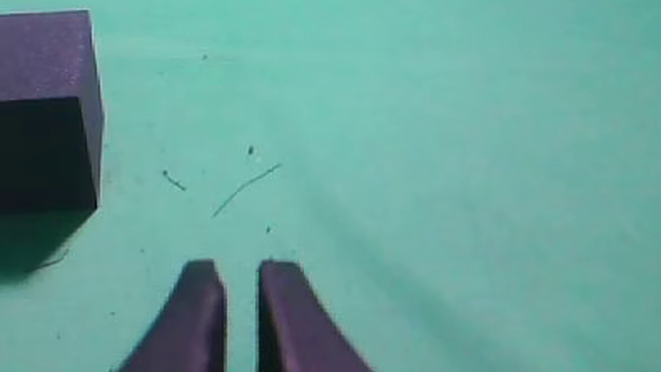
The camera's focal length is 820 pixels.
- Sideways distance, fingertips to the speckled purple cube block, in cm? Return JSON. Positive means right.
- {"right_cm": -7.4}
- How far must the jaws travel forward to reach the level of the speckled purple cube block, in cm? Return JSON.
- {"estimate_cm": 15.4}
